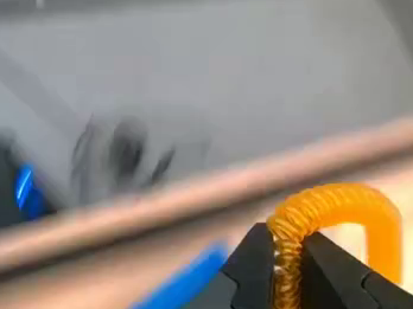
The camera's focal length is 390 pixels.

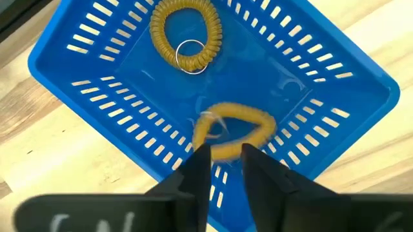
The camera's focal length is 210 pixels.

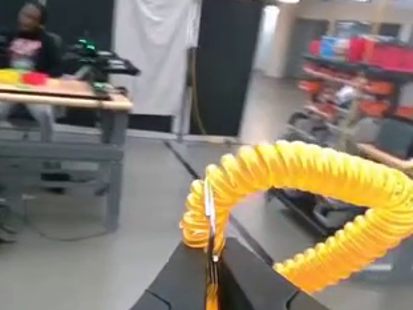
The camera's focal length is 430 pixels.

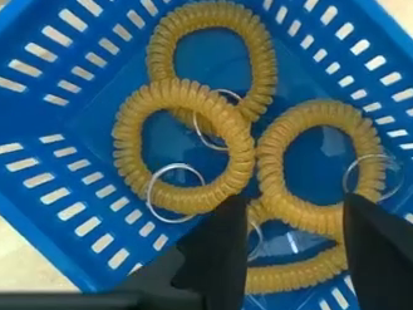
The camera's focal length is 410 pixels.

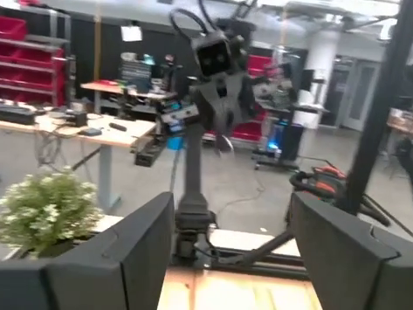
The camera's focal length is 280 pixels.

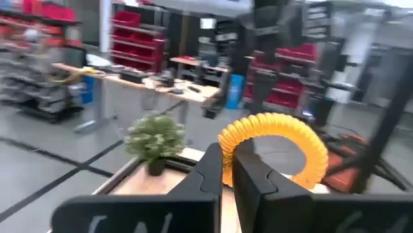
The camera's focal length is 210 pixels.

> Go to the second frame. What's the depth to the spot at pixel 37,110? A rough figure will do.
7 in
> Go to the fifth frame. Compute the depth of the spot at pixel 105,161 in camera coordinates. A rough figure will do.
92 in
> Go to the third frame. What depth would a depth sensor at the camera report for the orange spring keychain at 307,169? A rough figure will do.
4 in
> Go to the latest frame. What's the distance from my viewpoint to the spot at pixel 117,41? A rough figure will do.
173 in
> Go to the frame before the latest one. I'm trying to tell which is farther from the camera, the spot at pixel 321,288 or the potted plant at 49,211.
the potted plant at 49,211
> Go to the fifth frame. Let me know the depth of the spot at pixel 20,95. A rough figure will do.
158 in
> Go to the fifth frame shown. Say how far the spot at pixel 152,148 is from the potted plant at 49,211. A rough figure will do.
73 in
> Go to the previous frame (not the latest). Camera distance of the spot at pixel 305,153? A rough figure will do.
161 in
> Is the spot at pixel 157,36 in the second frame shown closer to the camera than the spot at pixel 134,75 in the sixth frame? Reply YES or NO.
YES
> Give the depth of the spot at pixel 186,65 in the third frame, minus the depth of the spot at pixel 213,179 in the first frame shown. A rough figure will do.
147 in
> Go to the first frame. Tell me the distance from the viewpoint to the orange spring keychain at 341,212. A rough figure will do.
4 in
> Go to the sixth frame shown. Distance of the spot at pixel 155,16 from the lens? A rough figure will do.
171 in
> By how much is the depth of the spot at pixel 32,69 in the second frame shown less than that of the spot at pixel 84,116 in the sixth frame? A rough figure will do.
111 in
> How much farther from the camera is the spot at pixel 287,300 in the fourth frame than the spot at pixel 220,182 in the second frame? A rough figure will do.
1 in
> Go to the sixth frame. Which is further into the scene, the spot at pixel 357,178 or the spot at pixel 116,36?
the spot at pixel 116,36
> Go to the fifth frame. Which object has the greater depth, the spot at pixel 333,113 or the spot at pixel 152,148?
the spot at pixel 333,113
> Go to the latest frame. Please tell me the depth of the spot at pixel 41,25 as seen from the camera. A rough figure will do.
86 in
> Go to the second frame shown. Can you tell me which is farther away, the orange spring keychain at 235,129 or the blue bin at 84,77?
the orange spring keychain
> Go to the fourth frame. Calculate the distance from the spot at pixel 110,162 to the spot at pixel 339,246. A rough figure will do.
4 in
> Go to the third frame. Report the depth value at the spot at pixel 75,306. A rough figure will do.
77 in
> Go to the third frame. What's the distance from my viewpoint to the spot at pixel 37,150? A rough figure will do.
98 in
